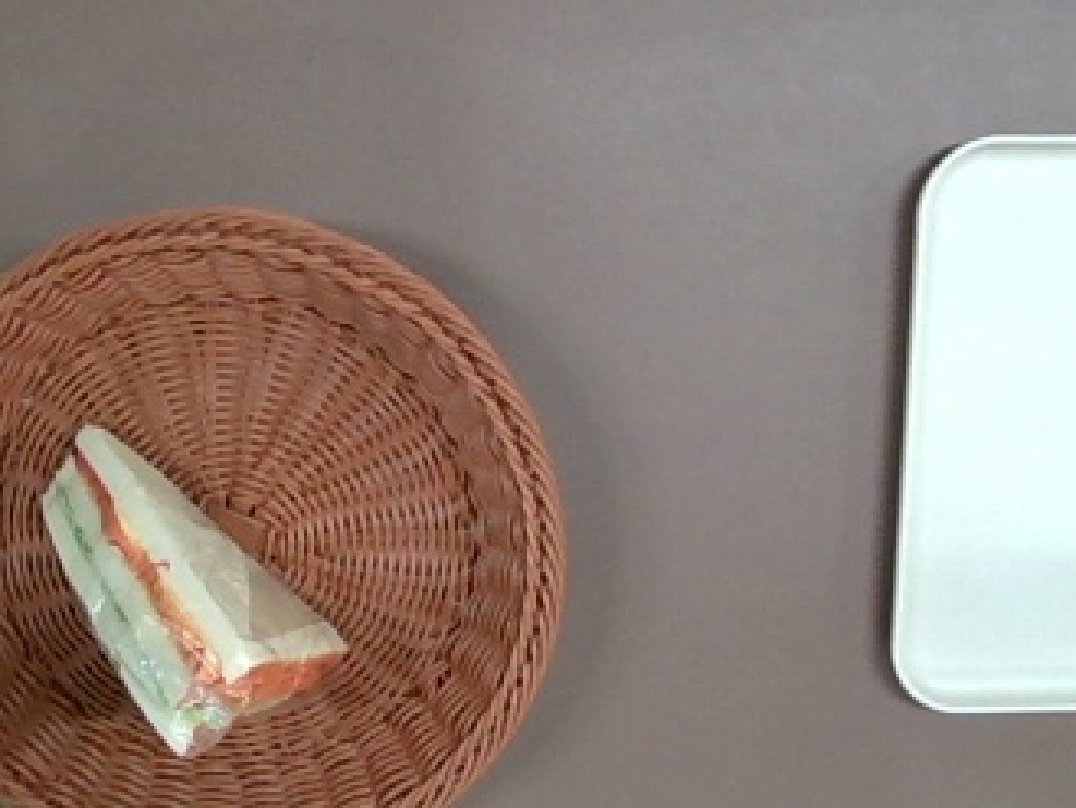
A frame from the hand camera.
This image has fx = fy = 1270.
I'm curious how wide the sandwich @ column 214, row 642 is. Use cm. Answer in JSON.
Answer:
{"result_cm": 7.0}
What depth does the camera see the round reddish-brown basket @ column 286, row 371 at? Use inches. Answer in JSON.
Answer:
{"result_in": 22.1}
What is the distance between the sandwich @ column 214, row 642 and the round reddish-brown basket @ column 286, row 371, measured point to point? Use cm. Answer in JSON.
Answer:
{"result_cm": 13.8}
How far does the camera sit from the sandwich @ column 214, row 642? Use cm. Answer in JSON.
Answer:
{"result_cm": 47.9}
